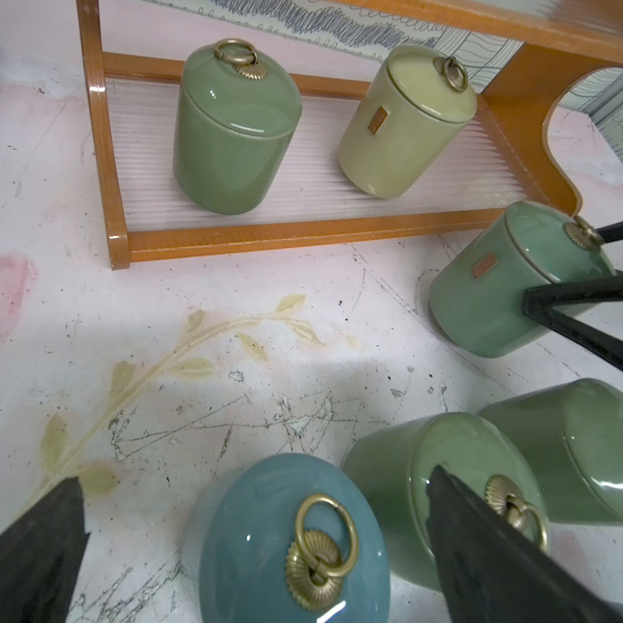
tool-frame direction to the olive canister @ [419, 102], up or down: Up.
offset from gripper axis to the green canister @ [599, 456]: Right by 7.2 in, then down by 2.7 in.
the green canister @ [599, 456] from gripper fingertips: 8.2 in.
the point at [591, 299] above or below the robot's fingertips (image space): Above.
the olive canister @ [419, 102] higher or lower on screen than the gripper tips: Higher.
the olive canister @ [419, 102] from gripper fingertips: 10.5 in.
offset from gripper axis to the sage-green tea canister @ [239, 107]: Left by 0.4 in, then up by 3.4 in.
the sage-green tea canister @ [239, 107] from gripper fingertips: 7.2 in.
